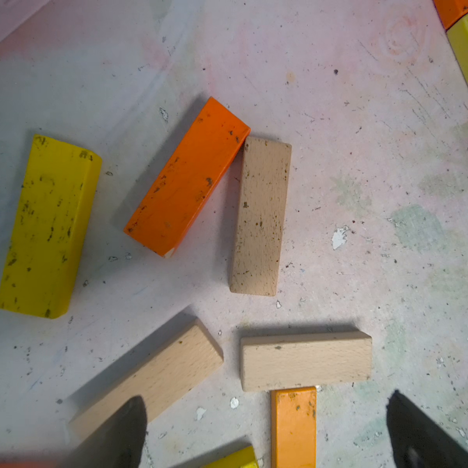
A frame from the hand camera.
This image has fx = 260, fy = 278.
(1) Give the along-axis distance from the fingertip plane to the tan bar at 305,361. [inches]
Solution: 2.3 in.
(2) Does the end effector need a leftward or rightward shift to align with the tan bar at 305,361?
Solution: Right.
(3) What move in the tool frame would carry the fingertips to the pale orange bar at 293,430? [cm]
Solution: Right: 1.8 cm, down: 9.0 cm, forward: 4.3 cm.
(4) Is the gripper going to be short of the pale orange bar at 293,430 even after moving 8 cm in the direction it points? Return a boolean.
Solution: False
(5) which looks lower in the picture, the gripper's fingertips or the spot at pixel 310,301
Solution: The gripper's fingertips.
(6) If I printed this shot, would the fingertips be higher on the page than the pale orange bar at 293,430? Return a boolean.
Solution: True.
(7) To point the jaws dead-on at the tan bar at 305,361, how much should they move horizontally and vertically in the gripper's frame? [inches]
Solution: Right: 1.0 in, down: 1.9 in.
